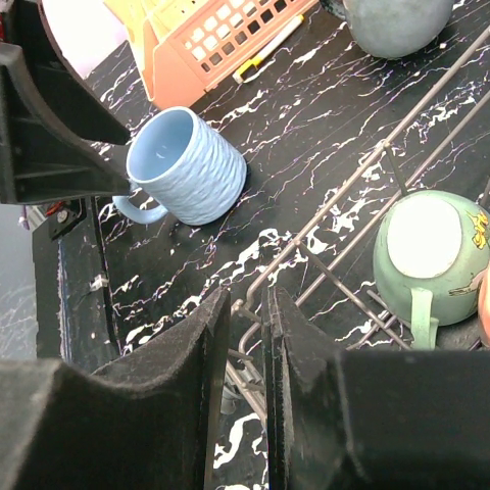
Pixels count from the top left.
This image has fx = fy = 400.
If I wanted my jaws lined up with the big blue cup seen at (191, 170), how far would I slide sideways, in centimeters?
Answer:
My estimate is 6.2 cm to the left.
How far is it from the fingertips to the green cup seen at (438, 240), in centimeters?
Answer:
Estimated at 13.6 cm.
How far must you still advance to be level with the big blue cup seen at (191, 170), in centimeters?
Answer:
Close to 22.1 cm.
